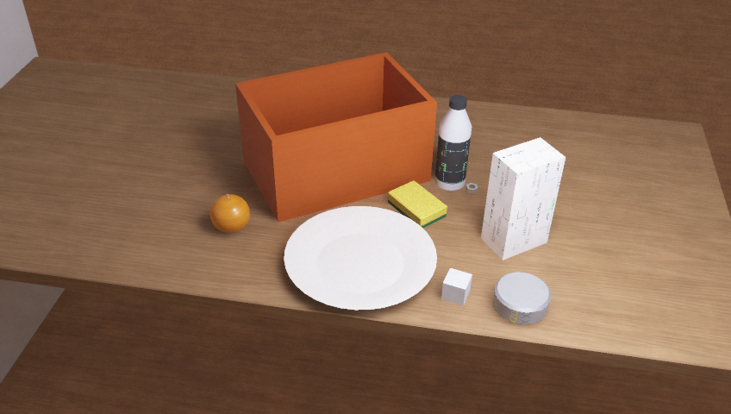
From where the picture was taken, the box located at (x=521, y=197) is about 1.18 m away.
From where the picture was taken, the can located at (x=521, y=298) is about 1.14 m away.
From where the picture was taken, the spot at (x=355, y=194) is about 1.36 m away.
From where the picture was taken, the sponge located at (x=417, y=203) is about 1.33 m away.
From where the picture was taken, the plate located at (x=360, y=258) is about 1.25 m away.
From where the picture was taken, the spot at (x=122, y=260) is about 1.24 m away.
